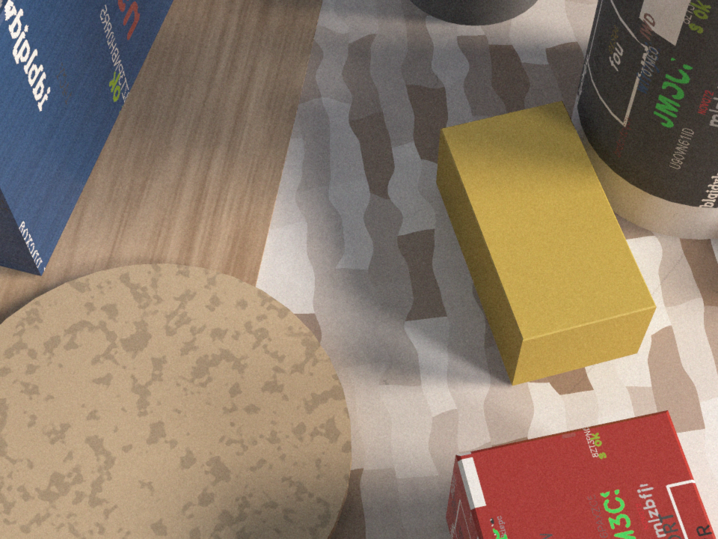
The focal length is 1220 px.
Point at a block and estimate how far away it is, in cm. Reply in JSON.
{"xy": [541, 243], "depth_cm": 28.8}
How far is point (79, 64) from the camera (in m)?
0.303
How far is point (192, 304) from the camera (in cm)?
30.3
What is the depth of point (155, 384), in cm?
29.2
